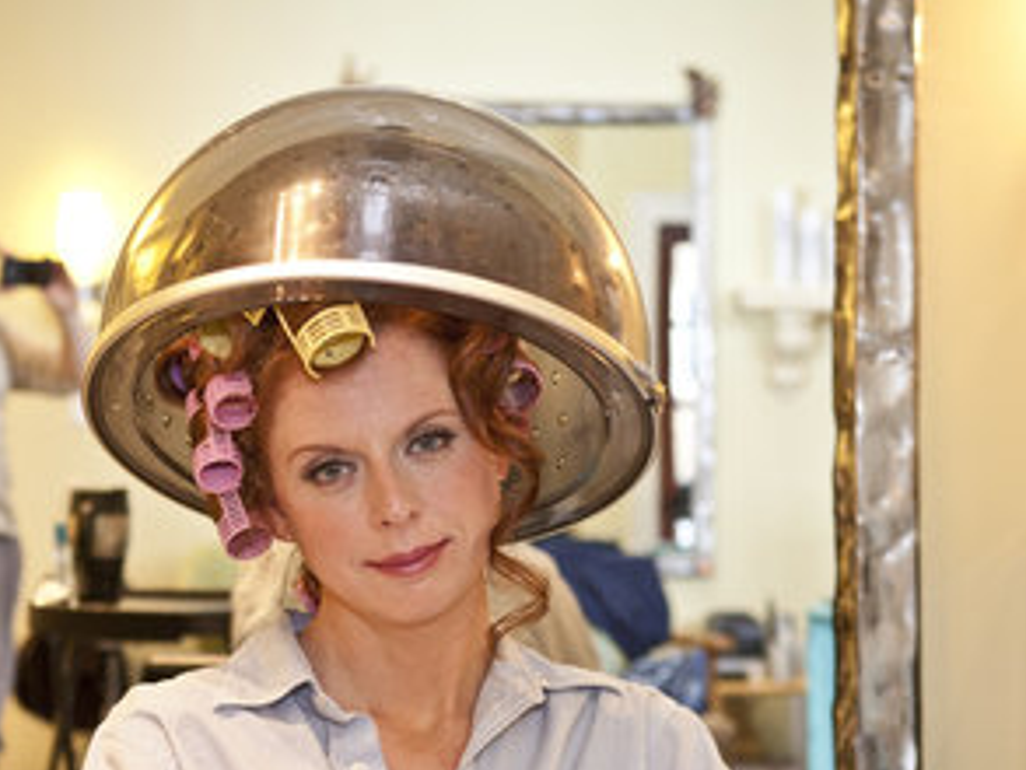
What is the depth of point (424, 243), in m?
1.210
